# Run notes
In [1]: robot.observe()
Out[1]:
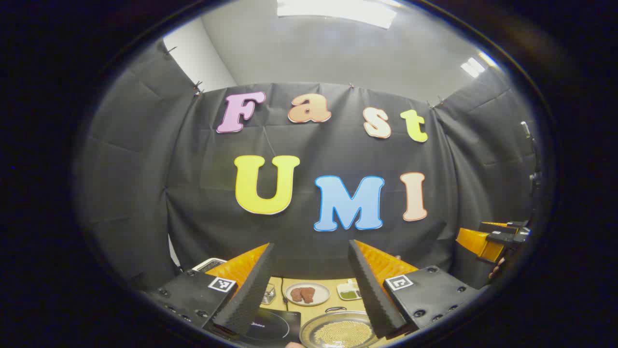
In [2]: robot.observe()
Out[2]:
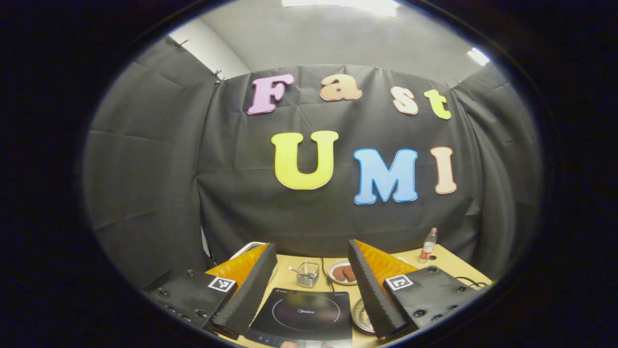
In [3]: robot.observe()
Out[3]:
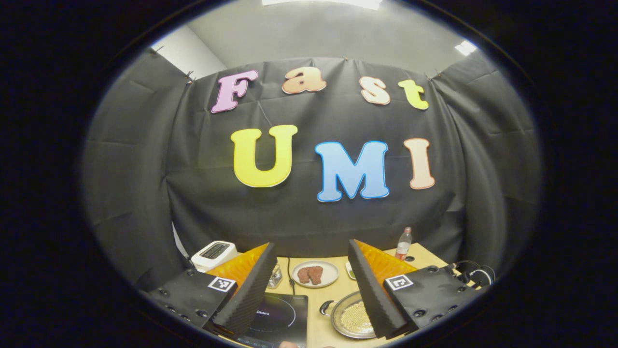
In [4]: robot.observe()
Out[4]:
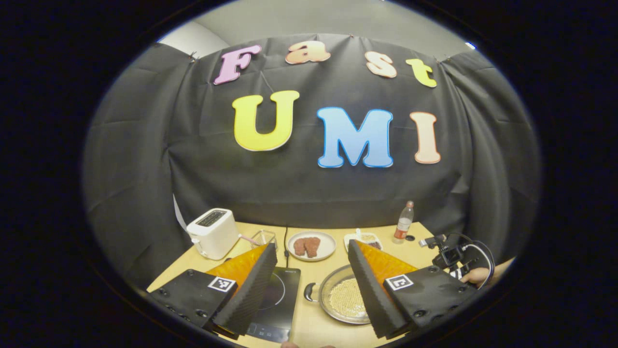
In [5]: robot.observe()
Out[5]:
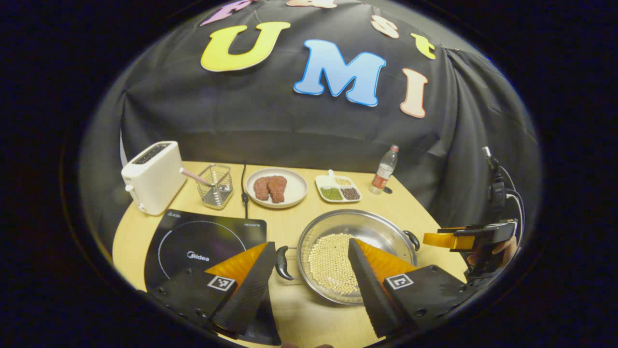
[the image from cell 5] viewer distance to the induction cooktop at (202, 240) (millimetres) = 243
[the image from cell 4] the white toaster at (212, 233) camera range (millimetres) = 464
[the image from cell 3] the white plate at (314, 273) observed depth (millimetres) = 558
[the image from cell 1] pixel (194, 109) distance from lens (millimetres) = 827
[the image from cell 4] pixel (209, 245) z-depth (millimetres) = 439
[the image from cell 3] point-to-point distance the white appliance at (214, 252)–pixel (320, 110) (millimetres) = 913
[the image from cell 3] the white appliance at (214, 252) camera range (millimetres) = 488
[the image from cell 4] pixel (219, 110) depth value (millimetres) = 674
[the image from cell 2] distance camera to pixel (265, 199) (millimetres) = 798
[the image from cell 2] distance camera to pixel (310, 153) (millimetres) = 787
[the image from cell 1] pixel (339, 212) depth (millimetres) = 745
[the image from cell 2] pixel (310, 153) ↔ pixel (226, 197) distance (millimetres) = 577
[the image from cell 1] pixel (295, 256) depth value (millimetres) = 711
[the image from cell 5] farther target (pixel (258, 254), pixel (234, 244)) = pixel (234, 244)
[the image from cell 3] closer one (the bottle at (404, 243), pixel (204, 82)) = bottle at (404, 243)
